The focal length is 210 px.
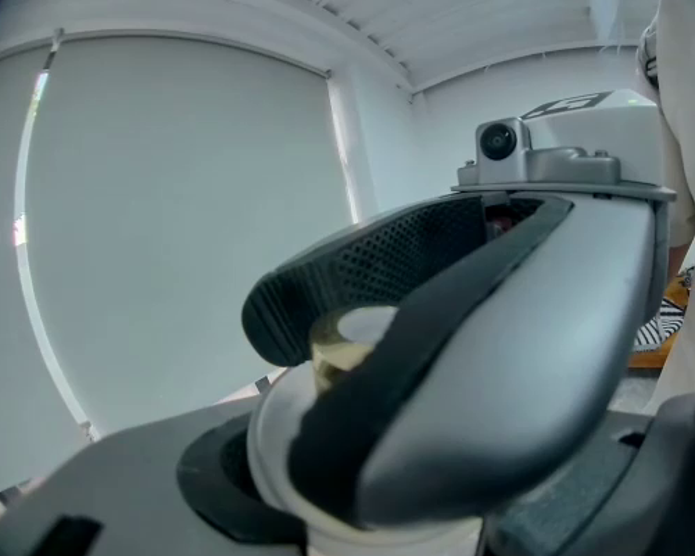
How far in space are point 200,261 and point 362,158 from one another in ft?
3.736

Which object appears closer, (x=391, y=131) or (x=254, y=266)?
(x=254, y=266)

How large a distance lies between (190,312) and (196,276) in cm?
15.4

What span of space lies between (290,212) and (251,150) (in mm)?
390

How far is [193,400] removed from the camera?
76.3 cm

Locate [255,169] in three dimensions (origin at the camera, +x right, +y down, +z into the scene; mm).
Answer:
(-479, -554, 991)

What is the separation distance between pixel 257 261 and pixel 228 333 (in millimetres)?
368

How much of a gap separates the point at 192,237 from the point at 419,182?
1827 millimetres

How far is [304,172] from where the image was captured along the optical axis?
3.908 ft

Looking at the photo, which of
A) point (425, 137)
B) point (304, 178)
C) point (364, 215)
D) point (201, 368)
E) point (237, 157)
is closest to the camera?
point (201, 368)

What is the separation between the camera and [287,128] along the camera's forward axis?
1.098 m

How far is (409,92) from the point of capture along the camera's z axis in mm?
1719

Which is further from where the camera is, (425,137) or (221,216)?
(425,137)

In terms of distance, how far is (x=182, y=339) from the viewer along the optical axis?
76.6cm

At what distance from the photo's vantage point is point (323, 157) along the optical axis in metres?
1.290

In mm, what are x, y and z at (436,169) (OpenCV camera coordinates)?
(881, -1124, 1891)

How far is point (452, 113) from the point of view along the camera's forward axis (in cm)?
162.0

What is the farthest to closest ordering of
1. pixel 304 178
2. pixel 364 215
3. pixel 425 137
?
pixel 425 137
pixel 364 215
pixel 304 178

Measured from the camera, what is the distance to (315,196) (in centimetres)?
125.2

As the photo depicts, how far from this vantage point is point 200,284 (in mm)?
830

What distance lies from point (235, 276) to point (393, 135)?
5.193 feet

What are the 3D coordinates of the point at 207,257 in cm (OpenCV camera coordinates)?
(-61.8, -9.4, 85.2)
